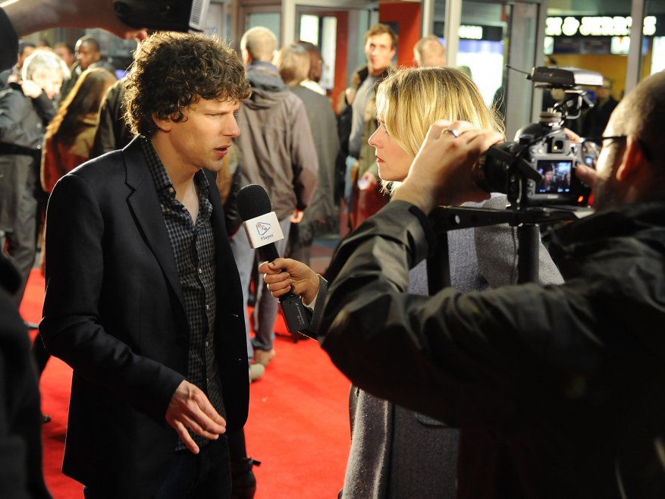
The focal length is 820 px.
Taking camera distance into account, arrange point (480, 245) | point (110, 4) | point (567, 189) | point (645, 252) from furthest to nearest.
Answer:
point (110, 4) > point (480, 245) > point (567, 189) > point (645, 252)

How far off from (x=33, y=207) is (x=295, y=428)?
2819 millimetres

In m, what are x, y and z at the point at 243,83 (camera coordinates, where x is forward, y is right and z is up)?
(2.38, -0.26, 0.48)

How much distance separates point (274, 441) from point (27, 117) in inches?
139

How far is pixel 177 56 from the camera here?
2229 millimetres

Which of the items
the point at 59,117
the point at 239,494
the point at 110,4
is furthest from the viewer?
the point at 59,117

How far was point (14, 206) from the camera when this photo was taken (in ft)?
19.2

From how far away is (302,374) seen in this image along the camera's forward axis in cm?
526

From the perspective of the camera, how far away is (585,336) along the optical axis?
1.03 meters

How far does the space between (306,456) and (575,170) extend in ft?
9.91

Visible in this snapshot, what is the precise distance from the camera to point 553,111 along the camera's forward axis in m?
1.44

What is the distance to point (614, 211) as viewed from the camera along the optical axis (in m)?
1.09

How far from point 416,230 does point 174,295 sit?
103 cm

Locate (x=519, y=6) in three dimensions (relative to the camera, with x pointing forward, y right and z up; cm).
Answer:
(853, 194, 252)

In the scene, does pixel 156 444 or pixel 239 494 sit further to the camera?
pixel 239 494

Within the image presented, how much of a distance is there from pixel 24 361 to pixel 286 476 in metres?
3.03

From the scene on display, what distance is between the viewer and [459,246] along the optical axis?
1943 mm

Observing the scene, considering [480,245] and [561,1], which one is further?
[561,1]

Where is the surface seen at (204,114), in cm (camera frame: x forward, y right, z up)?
(227, -35, 37)

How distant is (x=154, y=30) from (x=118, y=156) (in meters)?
0.49

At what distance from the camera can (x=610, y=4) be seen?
347 inches

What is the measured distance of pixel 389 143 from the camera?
211cm

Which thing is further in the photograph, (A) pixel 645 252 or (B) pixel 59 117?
(B) pixel 59 117
